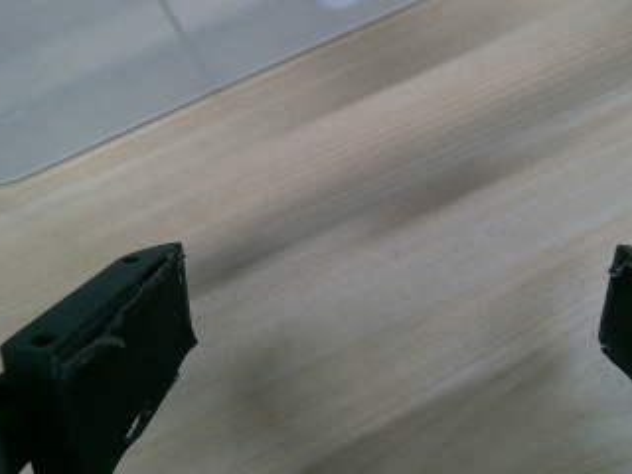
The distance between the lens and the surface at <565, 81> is 128 millimetres.
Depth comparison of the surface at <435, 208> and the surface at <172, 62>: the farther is the surface at <172, 62>.
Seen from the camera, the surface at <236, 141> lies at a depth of 139 millimetres.
